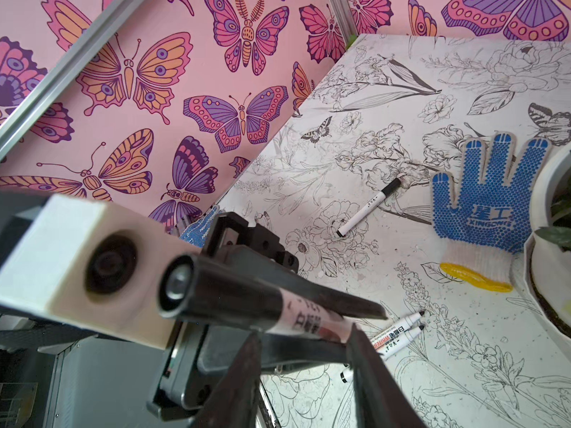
To line the gripper up with the blue-dotted glove @ (482, 222), it needs to move 245 millimeters to the right.
Measured sideways from the fingers, the position of the pen @ (392, 186) is 156 millimeters to the right.
The approach-axis offset between the TCP and the pen @ (392, 186) is 320 millimeters.
